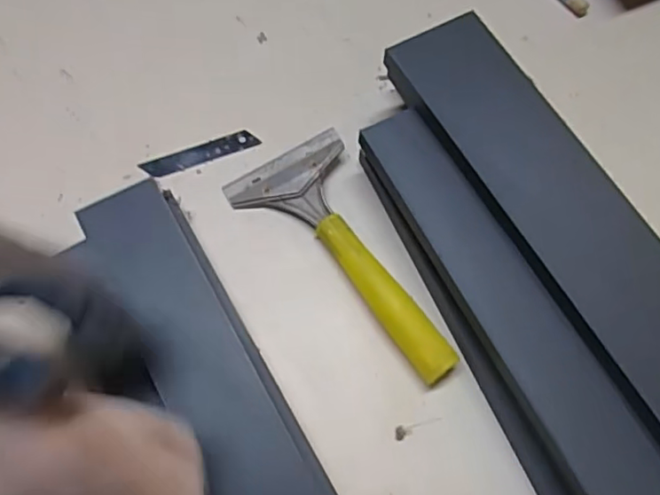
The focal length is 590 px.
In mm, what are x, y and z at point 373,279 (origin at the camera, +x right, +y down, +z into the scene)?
(32, 24, 431)

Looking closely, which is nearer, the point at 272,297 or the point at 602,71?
the point at 272,297

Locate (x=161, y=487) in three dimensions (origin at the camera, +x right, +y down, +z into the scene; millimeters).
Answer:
(-82, 117, 290)

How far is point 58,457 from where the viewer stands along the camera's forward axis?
0.941 ft

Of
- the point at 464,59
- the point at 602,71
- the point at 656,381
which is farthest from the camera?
the point at 602,71

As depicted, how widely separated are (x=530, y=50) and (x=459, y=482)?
0.372 meters

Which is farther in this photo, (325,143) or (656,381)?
(325,143)

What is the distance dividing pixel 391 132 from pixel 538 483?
265 mm

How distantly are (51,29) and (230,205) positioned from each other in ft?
0.790

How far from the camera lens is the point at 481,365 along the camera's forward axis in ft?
1.337

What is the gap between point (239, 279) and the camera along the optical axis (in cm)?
44.1

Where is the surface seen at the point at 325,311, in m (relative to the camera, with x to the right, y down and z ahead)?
(-0.003, 0.047, 0.429)

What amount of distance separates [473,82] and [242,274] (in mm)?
224

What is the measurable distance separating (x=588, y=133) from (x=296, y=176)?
252 mm

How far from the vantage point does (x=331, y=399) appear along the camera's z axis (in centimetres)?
41.0

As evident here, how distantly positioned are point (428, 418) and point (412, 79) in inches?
9.61

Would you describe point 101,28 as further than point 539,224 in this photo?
Yes

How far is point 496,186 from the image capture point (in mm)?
419

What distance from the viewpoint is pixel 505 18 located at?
0.531 m

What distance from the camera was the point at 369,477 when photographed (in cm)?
39.3

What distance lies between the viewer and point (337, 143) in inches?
18.37

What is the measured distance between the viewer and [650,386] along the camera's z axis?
381mm

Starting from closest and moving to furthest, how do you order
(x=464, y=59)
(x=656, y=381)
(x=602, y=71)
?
(x=656, y=381), (x=464, y=59), (x=602, y=71)
